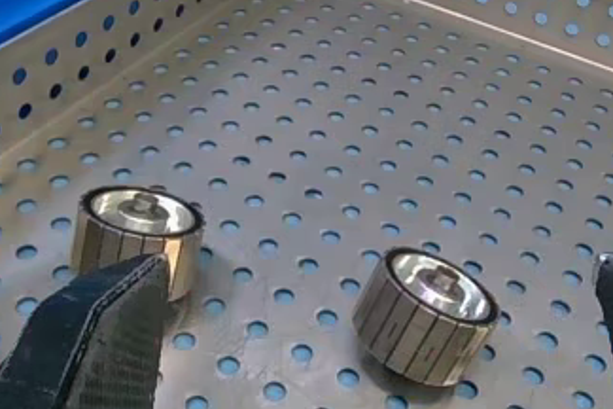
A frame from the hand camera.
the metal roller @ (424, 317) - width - 3.4 centimetres
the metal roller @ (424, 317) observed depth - 19.1 centimetres
